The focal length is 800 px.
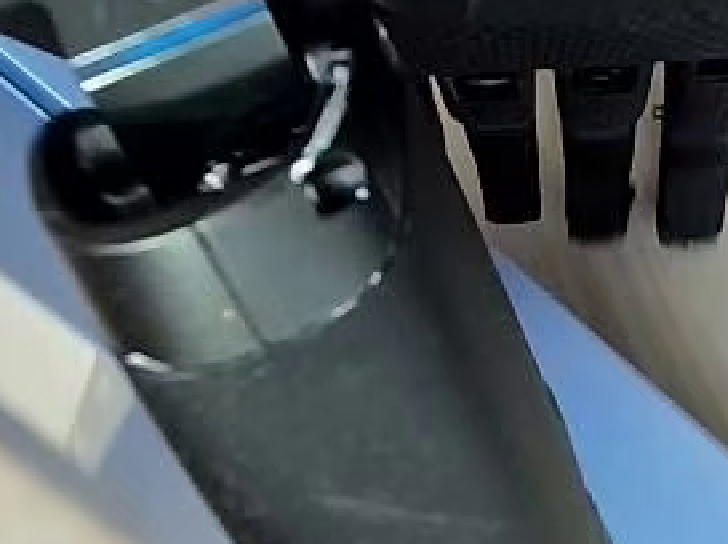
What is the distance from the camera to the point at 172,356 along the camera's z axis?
0.068 metres

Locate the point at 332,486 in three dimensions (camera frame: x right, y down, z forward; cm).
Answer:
(-0.3, 1.9, 7.3)

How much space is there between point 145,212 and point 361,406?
0.92 inches

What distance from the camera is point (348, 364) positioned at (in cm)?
6.8

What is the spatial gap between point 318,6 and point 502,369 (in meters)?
0.037

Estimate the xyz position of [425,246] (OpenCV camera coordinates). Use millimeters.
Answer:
(6, -2, 70)

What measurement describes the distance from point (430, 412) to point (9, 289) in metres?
0.138

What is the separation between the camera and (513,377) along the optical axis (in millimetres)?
79

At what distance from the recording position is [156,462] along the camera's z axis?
22.2 cm

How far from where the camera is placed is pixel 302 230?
6.3 centimetres

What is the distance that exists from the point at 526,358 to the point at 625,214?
0.096m

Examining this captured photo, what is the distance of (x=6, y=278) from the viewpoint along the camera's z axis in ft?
0.583

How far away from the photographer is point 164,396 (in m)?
0.071

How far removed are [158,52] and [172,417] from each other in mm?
30

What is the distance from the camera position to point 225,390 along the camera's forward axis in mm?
68

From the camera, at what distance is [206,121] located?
0.065 metres

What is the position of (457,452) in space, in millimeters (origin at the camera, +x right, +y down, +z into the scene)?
(9, 17, 74)
